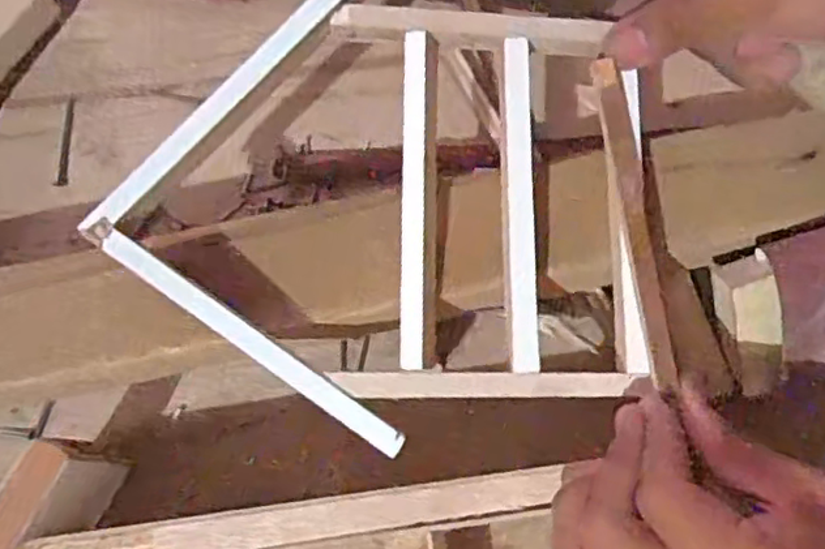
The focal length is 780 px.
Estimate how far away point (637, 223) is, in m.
0.301
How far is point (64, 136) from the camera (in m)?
0.394
